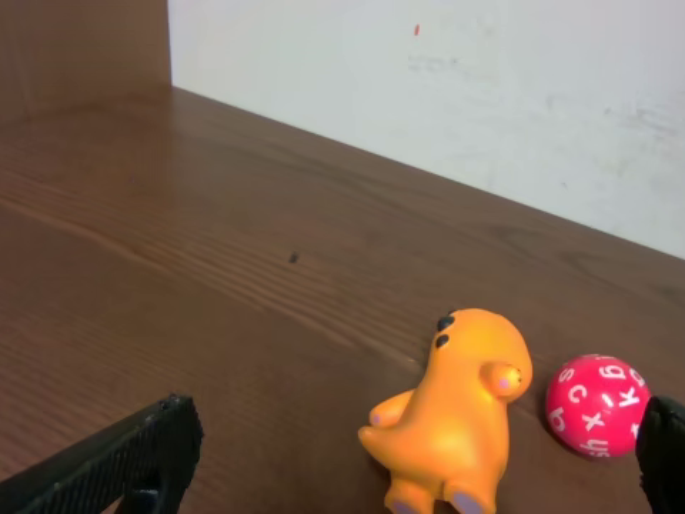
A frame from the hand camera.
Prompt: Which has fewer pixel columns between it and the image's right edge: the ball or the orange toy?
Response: the ball

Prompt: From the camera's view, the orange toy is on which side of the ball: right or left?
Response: left

